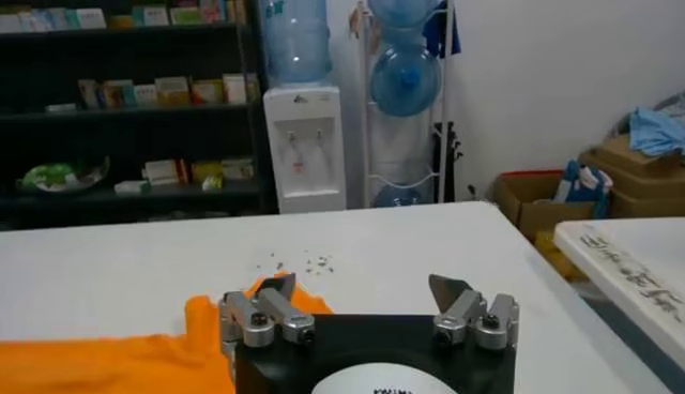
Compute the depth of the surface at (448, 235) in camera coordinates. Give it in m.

0.50 m

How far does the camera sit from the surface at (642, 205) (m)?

1.49 m

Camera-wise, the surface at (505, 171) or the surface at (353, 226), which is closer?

the surface at (353, 226)

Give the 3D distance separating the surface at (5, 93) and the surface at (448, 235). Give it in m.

2.20 m

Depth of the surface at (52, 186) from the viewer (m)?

1.56 m

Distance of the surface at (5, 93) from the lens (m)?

1.67 m

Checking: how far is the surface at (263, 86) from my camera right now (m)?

1.66 m

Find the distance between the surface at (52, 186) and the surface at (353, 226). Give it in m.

1.67 m

